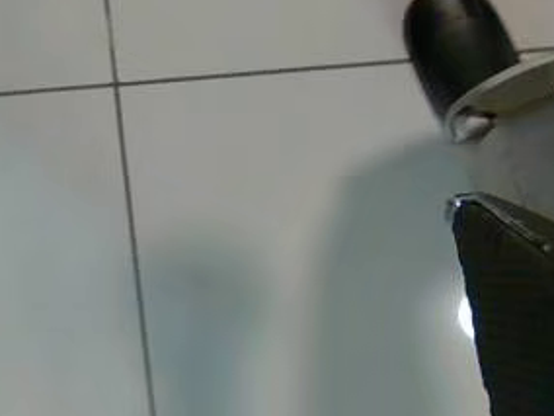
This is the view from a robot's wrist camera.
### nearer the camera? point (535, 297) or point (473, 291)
Point (535, 297).

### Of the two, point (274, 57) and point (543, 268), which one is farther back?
Point (274, 57).

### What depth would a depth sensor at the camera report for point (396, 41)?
25.4 inches.

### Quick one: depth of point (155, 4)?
25.9 inches.

